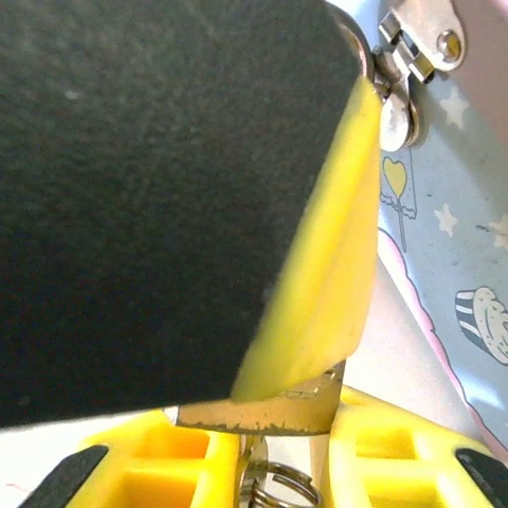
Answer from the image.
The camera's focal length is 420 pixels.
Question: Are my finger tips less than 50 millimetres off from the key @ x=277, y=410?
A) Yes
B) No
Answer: A)

